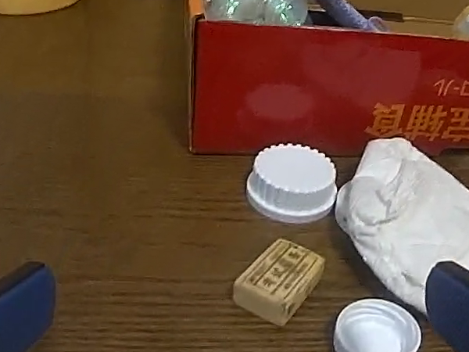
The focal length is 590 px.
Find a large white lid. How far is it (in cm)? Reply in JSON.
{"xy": [292, 183], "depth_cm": 24.7}
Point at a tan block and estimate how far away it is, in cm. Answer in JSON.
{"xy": [278, 279], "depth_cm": 20.2}
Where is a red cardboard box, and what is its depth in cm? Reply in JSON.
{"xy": [324, 102], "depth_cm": 27.5}
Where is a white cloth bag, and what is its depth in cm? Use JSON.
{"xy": [439, 225], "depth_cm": 22.7}
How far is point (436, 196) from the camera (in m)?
0.245
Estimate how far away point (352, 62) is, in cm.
26.4
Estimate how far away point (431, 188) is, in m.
0.248
